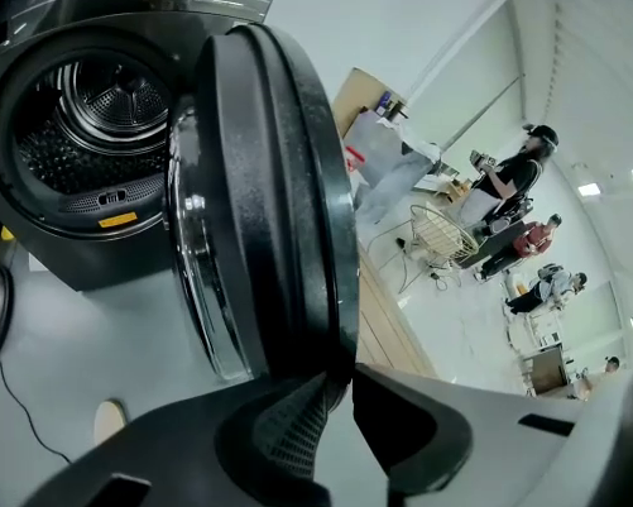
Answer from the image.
Say the depth of the spot at pixel (402, 306). Round it.
1.4 metres
What's the range from the camera to the spot at pixel (468, 368)? Round it.
1.3 metres
The spot at pixel (482, 340) and the spot at pixel (313, 323): which is further from the camera?
The spot at pixel (482, 340)
Distance of the spot at pixel (402, 306) relative to the spot at pixel (397, 245)? Round it.
0.7 metres
Camera-to-spot at pixel (452, 334) range? Round it.
1.5 metres
